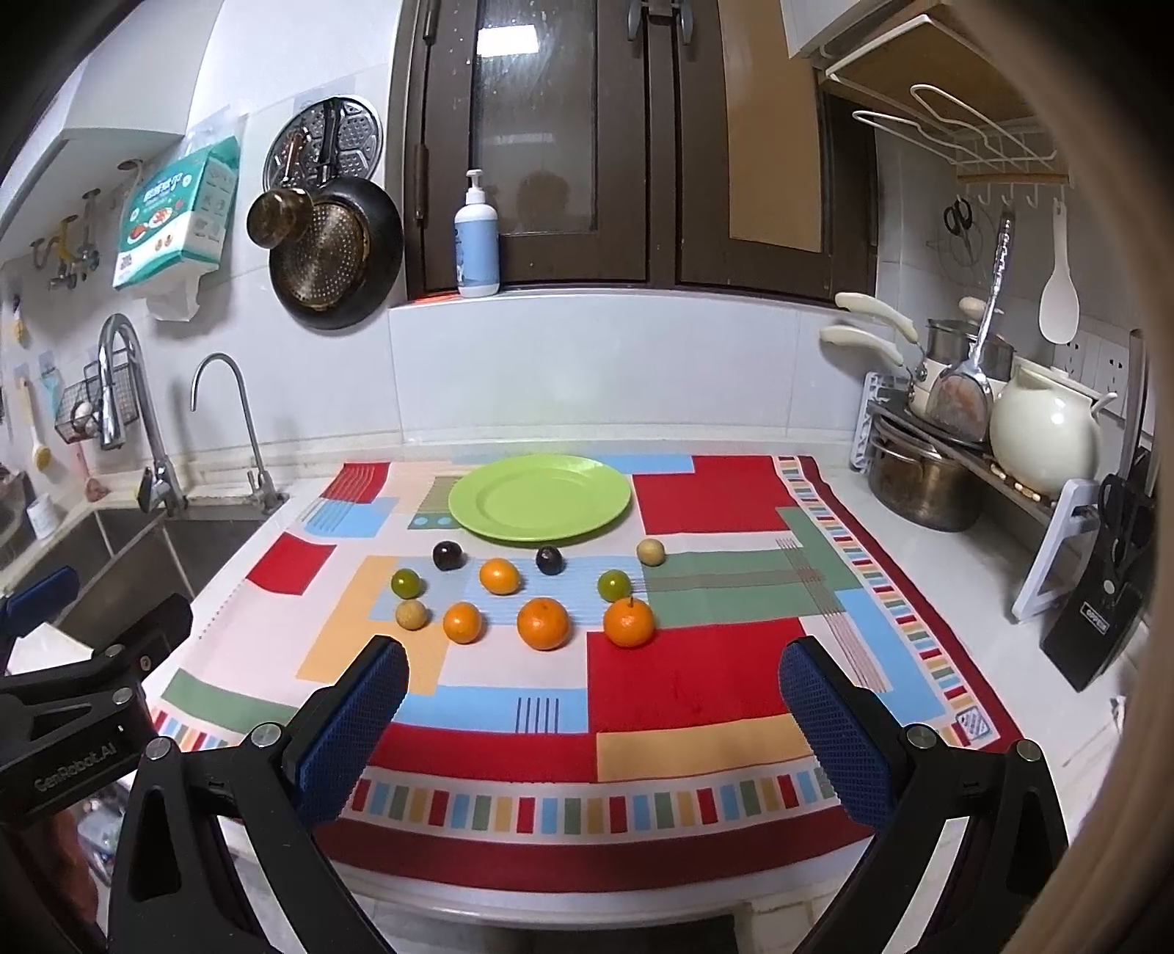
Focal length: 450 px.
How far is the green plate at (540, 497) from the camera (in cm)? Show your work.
Real size ≈ 21.6 cm
Opposite edges: (449, 508), (633, 490)
Apparent size = √((633 − 449)² + (508 − 490)²) = 185 px
Distance from the camera = focal length × real size ÷ apparent size = 450 × 21.6 ÷ 185 = 52.5 cm
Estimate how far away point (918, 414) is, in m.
0.49
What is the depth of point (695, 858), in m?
0.19
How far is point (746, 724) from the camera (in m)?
0.27
